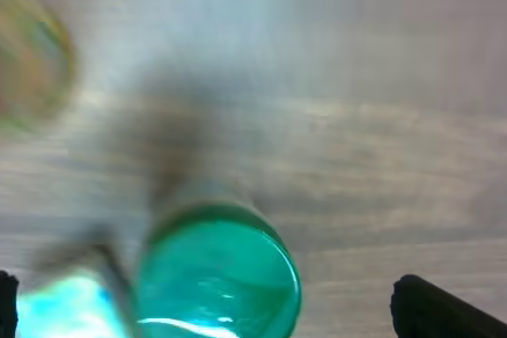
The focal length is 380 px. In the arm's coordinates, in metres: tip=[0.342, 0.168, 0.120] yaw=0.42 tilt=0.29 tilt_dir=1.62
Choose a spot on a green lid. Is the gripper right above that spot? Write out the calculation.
Green lid: pixel (218, 295)
Where the gripper would land: (200, 231)
Offset right in the image ≈ 0.007 m
Offset up in the image ≈ -0.024 m
Image right, in the arm's axes = (cos(yaw), sin(yaw)) = (cos(0.42), sin(0.42)) = (0.913, 0.408)
Image up, in the arm's axes = (-sin(yaw), cos(yaw)) = (-0.408, 0.913)
Move = offset right × image right + offset up × image up = 0.007 × (0.913, 0.408) + (-0.024) × (-0.408, 0.913) = (0.016, -0.019) m
Goal = tip + move = (0.342, 0.168) + (0.016, -0.019) = (0.358, 0.149) m
Length of the move = √(0.016² + (-0.019)²) = 0.025 m
Lined up (within 0.02 m)? 0.025 ≥ 0.02, so no
